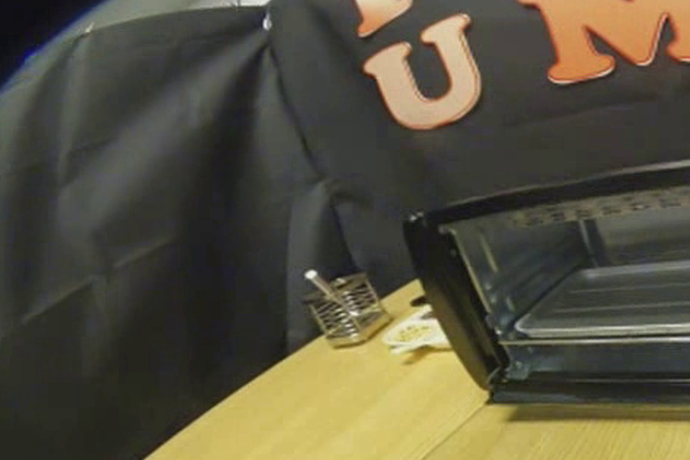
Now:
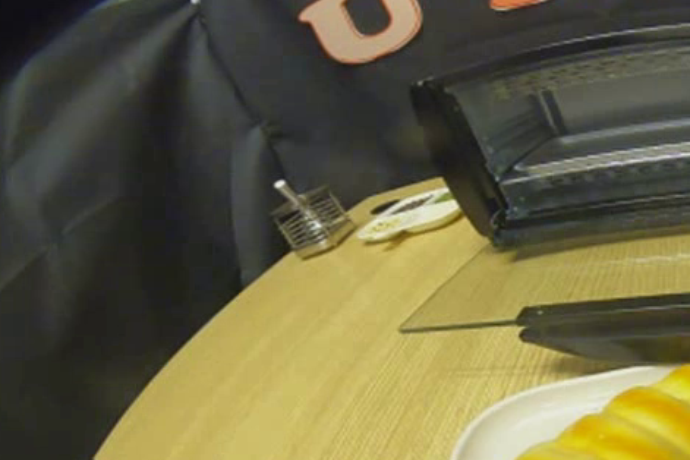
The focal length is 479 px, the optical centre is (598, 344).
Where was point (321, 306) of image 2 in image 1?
[331, 415]
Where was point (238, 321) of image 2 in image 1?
[261, 400]
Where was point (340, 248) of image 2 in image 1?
[371, 343]
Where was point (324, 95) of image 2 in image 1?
[387, 159]
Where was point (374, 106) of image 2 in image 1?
[433, 179]
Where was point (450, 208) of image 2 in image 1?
hidden
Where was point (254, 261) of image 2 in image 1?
[300, 326]
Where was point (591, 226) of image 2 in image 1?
[591, 397]
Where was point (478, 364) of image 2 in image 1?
out of view
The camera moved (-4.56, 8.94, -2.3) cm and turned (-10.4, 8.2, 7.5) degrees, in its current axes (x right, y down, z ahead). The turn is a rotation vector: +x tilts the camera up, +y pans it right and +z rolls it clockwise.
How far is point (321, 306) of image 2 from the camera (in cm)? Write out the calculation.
In image 1: (331, 415)
Lens distortion: too large to triangulate
Estimated depth ~ 42.0 cm
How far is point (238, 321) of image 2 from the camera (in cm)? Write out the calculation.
In image 1: (261, 400)
Lens distortion: too large to triangulate
Estimated depth ~ 47.0 cm
